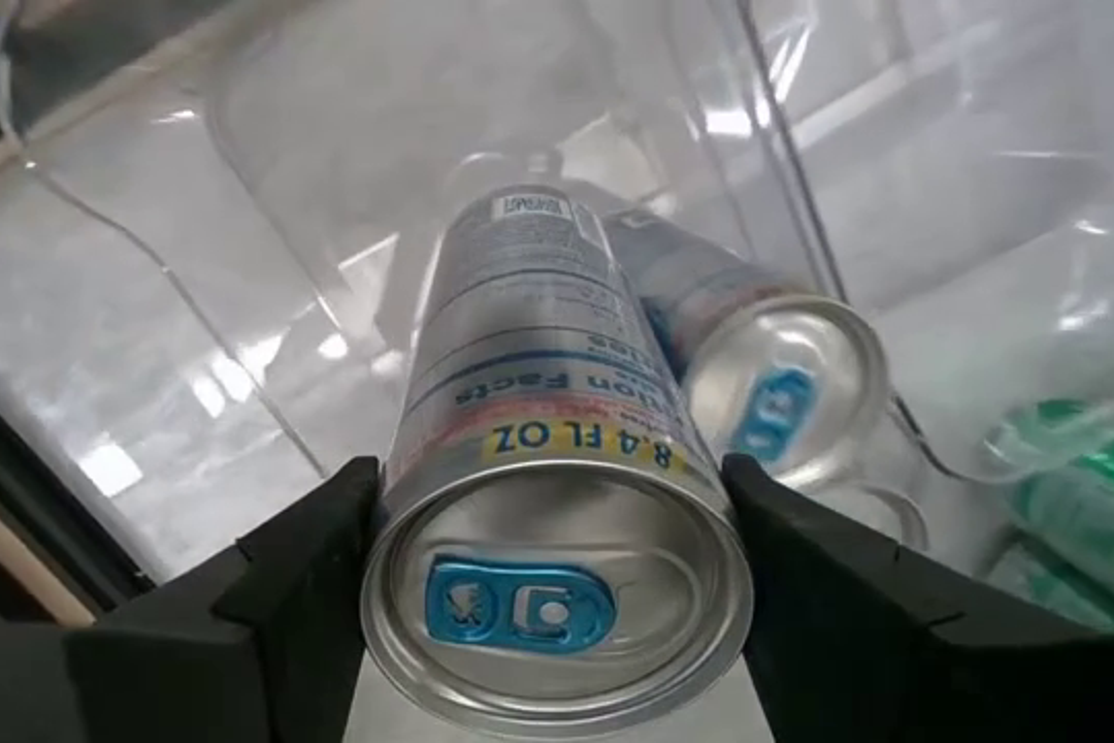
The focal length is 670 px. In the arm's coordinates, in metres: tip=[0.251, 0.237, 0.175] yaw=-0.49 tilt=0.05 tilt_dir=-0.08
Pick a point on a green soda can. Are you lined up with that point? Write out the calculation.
Green soda can: at (1032, 574)
Going straight down, the gripper lands at: (555, 493)
Error right in the image ≈ 0.272 m
Error up in the image ≈ -0.153 m
Image right, in the arm's axes = (cos(yaw), sin(yaw)) = (cos(-0.49), sin(-0.49)) = (0.882, -0.471)
Image up, in the arm's axes = (-sin(yaw), cos(yaw)) = (0.471, 0.882)
Move = error right * image right + error up * image up = 0.272 * (0.882, -0.471) + (-0.153) * (0.471, 0.882) = (0.168, -0.263) m
New position = tip + move = (0.251, 0.237) + (0.168, -0.263) = (0.419, -0.026) m
Distance to move = sqrt(0.168^2 + (-0.263)^2) = 0.312 m
Lined up (within 0.02 m)? 0.312 >= 0.02, so no
